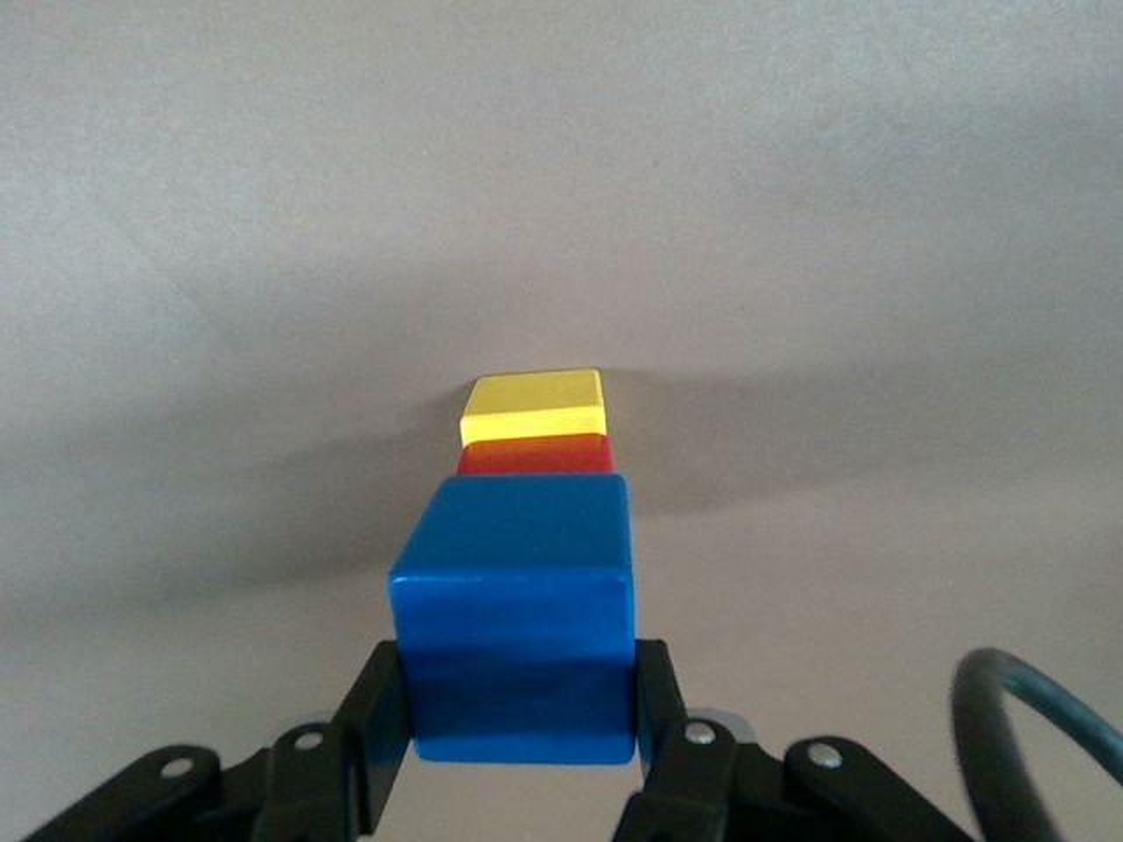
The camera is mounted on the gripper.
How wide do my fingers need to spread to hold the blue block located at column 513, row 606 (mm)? The blue block located at column 513, row 606: about 48 mm.
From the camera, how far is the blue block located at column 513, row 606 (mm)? It's roughly 135 mm from the lens.
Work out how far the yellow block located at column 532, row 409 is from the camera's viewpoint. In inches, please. Somewhere near 9.2 in.
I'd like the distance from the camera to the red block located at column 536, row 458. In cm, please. 21.6 cm from the camera.
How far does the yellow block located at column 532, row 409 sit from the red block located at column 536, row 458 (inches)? 0.9 in or so.
